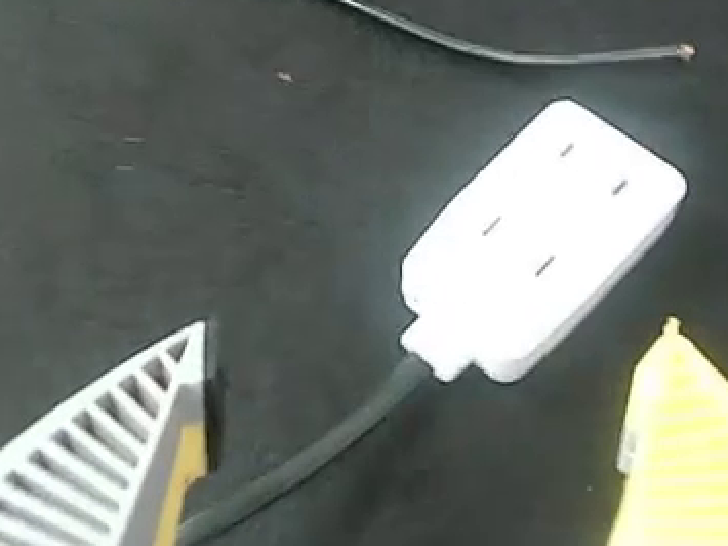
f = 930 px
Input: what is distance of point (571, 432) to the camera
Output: 18 centimeters
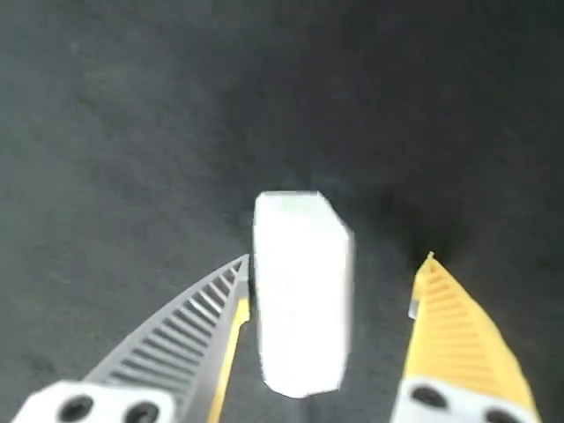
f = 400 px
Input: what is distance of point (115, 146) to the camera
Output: 13 centimeters
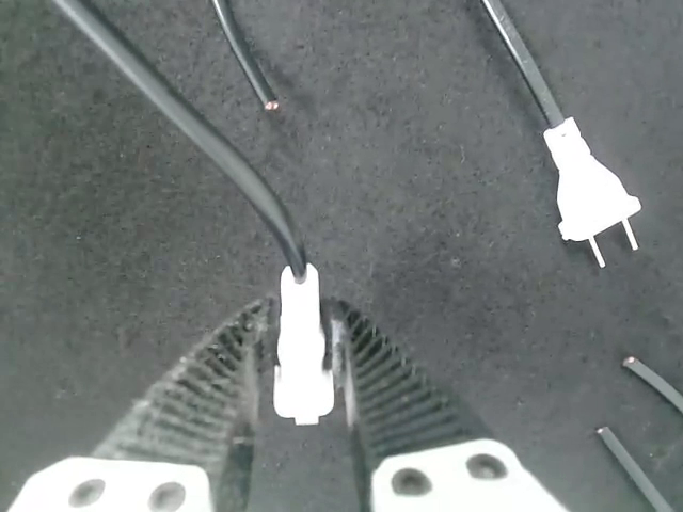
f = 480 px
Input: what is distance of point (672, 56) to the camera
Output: 16 centimeters
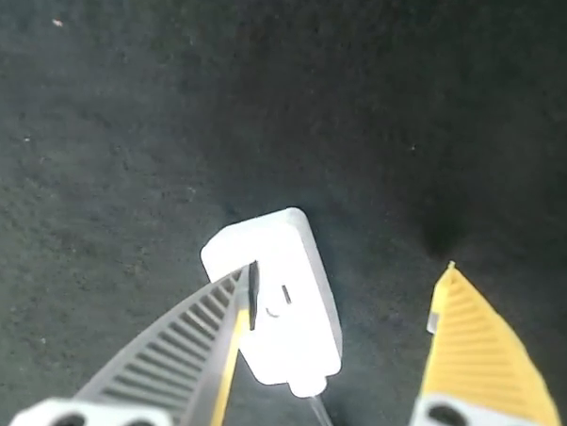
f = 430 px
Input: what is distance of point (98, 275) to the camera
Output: 15 centimeters
